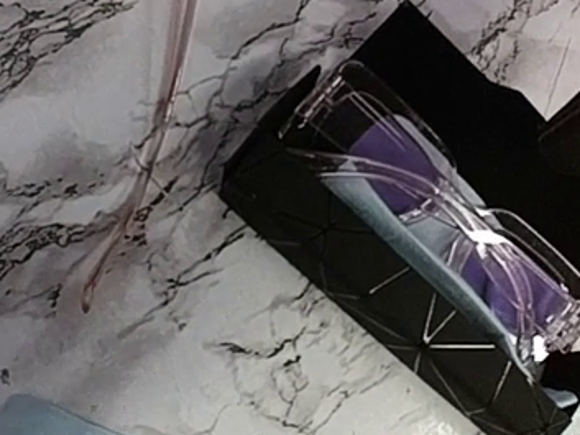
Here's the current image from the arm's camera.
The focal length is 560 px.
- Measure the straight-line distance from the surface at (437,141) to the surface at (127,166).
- 11.6 cm.
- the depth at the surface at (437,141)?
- 20.8 cm.
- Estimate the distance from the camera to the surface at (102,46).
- 19.5 cm.
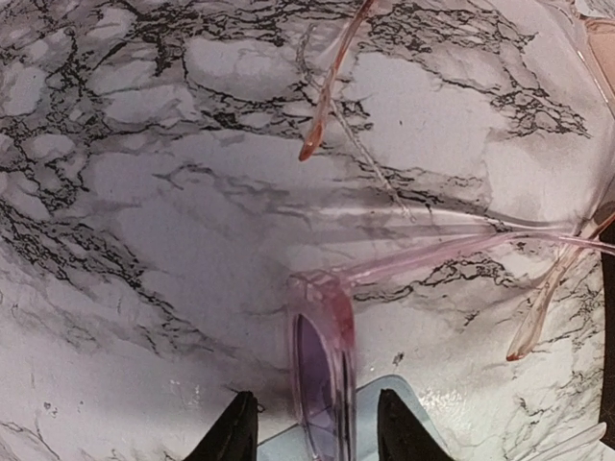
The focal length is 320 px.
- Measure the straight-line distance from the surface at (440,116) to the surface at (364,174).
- 3.7 cm.
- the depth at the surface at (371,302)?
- 10.6 cm.
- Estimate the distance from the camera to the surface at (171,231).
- 9.6 cm.
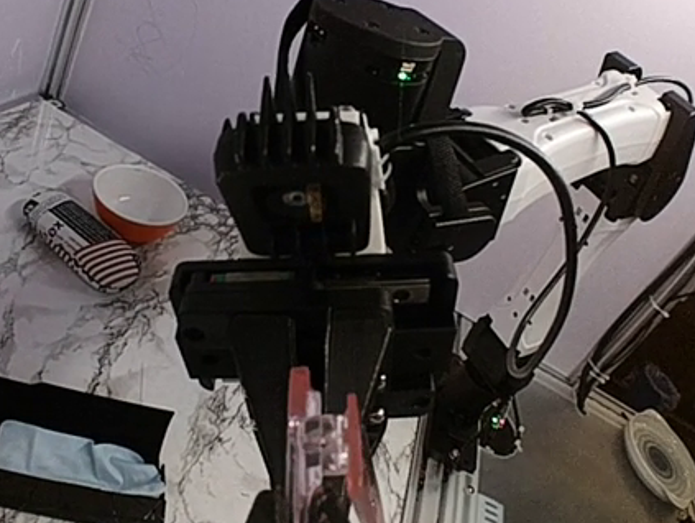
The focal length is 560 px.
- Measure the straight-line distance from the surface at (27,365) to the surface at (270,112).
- 42.4 cm.
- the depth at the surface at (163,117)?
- 81.7 cm.
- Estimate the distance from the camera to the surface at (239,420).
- 51.1 cm.
